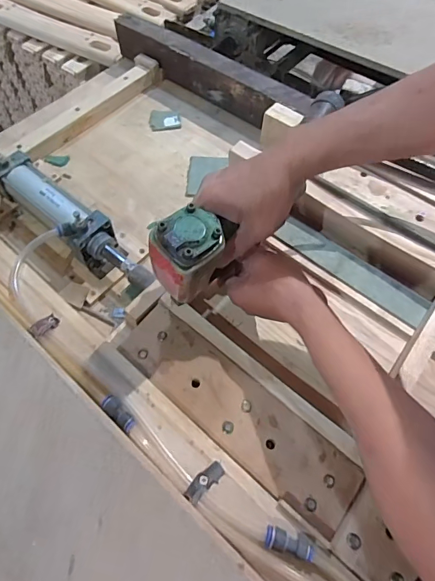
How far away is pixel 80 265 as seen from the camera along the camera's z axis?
60.5 centimetres

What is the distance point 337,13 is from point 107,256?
2.076 feet

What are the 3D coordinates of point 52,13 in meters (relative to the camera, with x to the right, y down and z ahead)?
(-0.433, -0.724, 0.970)

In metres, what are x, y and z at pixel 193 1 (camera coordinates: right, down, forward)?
(-0.063, -0.773, 1.010)

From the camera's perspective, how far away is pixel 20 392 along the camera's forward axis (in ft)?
1.222

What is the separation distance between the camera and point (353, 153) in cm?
37.3

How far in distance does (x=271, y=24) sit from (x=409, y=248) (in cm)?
49.6

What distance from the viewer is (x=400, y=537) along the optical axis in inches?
12.73

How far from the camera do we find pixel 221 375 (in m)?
0.473

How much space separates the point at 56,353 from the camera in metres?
0.455

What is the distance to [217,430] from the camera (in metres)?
0.447

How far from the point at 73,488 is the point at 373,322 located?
0.416 metres

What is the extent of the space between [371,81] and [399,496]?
0.968 meters

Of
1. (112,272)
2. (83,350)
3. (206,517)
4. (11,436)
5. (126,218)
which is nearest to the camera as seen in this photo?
(11,436)

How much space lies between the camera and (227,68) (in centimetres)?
71.6

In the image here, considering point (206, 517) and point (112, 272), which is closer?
point (206, 517)

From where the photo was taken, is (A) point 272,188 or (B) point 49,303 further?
(B) point 49,303

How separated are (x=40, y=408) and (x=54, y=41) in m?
0.945

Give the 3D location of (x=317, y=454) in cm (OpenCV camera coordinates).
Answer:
(10.1, 16.4, 44.4)

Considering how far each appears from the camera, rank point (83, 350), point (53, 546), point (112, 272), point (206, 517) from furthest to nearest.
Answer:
point (112, 272)
point (83, 350)
point (206, 517)
point (53, 546)

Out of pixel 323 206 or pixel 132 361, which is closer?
pixel 132 361

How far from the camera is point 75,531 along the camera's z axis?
1.075 feet

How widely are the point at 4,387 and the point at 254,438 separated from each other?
25.2cm
